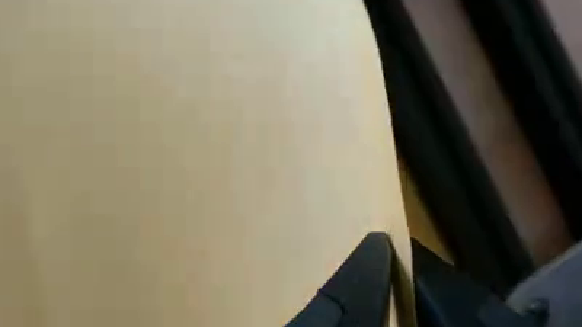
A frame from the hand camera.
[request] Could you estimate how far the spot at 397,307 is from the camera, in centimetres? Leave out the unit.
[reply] 9.0
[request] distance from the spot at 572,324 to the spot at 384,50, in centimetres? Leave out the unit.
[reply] 11.7
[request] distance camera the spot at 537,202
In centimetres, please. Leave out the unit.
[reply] 17.6
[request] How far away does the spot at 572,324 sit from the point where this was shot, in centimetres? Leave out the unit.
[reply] 15.1
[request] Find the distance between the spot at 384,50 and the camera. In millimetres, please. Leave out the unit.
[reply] 169
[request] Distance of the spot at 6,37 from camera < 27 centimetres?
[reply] yes
